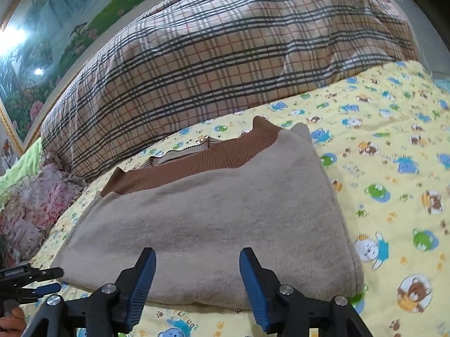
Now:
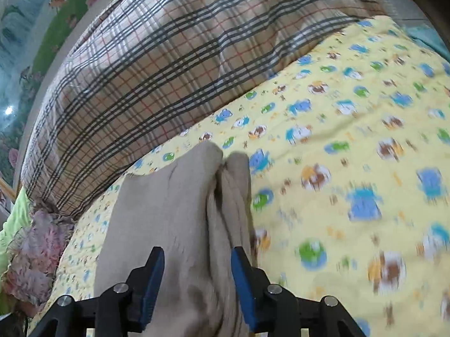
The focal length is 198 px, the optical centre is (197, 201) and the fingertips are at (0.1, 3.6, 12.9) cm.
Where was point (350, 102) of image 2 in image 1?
[388, 111]
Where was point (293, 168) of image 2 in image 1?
[351, 142]
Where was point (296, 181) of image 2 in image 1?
[355, 150]
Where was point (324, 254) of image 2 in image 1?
[387, 191]
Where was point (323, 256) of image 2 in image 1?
[387, 192]
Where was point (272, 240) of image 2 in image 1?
[343, 184]
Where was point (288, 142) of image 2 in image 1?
[344, 126]
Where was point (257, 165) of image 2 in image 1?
[319, 138]
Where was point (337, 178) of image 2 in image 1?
[385, 151]
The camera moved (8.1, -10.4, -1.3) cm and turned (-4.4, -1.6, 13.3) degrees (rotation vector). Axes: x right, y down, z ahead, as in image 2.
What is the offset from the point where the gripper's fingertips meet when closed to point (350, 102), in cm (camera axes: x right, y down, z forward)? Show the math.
Same point in image 1: (388, 111)
Lens distortion: too large to triangulate
Depth by eye ≈ 16.8 cm
Right of the camera ≈ 19.3 cm
Down from the camera ≈ -12.5 cm
Offset = (right, down, depth) - fingertips = (19.3, -12.5, 16.8) - (0.1, 3.6, 12.9) = (19.2, -16.1, 3.9) cm
If I closed now, would that point be between the fingertips? no
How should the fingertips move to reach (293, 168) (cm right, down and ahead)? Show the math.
Same point in image 1: (351, 142)
Lens distortion: too large to triangulate
Depth by eye ≈ 19.5 cm
Right of the camera ≈ 10.5 cm
Down from the camera ≈ -3.6 cm
Offset = (right, down, depth) - fingertips = (10.5, -3.6, 19.5) - (0.1, 3.6, 12.9) = (10.4, -7.2, 6.6) cm
If I closed now, would that point be between the fingertips? no
